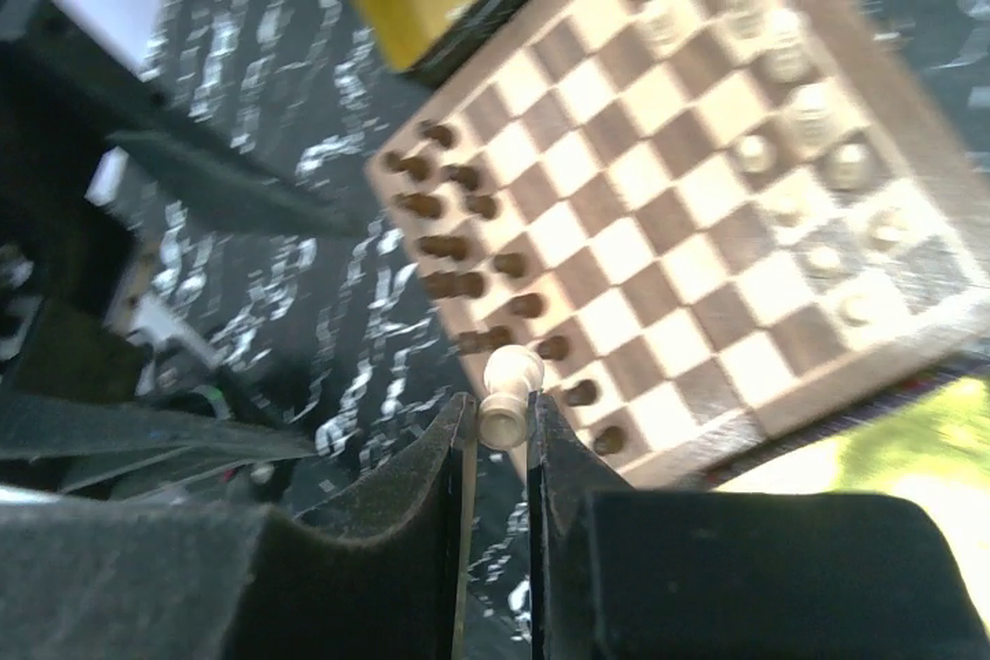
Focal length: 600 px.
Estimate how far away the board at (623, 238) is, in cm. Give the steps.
Physical size ≈ 28.8 cm
Edge pixels: (447, 329), (917, 88)
Size in the image = √((917 - 447)² + (329 - 88)²) = 528 px
Depth = focal length × physical size / size in the image = 600 × 28.8 / 528 = 32.7 cm
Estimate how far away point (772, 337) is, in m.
0.307
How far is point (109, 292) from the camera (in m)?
0.222
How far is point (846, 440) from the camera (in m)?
0.309
